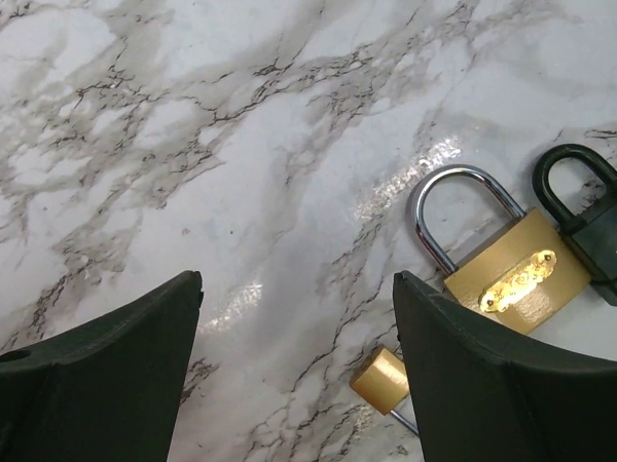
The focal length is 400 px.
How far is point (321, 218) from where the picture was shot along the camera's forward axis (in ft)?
0.78

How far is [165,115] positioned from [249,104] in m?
0.05

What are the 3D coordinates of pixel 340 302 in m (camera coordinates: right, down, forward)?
(0.019, 0.042, 0.236)

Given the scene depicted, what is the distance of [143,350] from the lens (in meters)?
0.10

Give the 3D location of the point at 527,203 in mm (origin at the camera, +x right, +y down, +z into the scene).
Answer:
(127, -16, 232)

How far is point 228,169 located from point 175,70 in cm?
7.1

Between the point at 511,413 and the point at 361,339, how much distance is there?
177 mm

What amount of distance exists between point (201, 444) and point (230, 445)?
0.059 ft

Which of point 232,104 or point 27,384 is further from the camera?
point 232,104

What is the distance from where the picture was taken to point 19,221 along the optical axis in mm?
248

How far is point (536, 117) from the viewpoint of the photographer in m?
0.23

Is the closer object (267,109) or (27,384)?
(27,384)

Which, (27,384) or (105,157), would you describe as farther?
(105,157)

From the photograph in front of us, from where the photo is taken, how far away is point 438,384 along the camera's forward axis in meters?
0.10

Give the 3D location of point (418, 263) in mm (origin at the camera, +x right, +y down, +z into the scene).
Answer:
(64, 19, 234)

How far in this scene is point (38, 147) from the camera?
0.820 ft

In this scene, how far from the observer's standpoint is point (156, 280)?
0.24 m

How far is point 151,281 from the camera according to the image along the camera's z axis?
24.2 cm

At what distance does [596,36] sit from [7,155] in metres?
0.36

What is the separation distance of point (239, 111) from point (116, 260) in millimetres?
117

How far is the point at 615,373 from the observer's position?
4.1 cm
